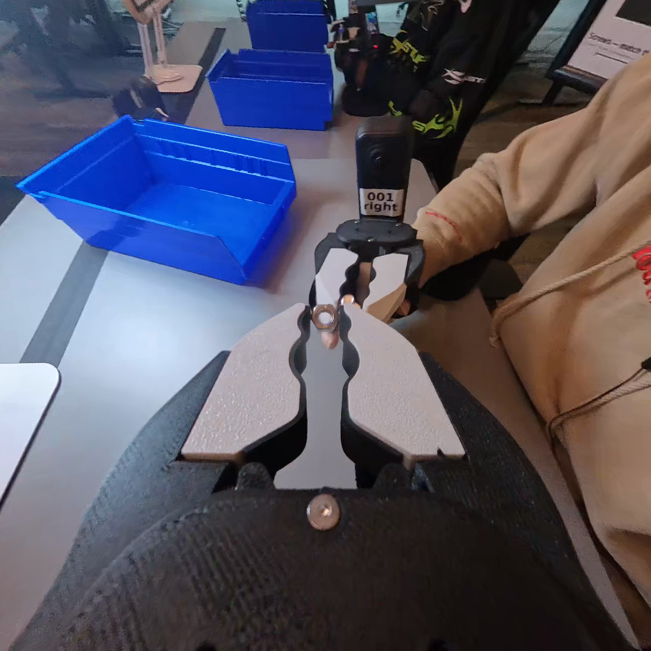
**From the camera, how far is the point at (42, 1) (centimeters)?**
about 203.5 centimeters

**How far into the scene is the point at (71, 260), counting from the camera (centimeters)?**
about 41.5 centimeters

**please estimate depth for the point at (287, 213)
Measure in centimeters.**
about 48.9 centimeters

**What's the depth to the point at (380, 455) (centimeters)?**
about 6.7 centimeters

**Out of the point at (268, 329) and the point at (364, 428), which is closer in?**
the point at (364, 428)

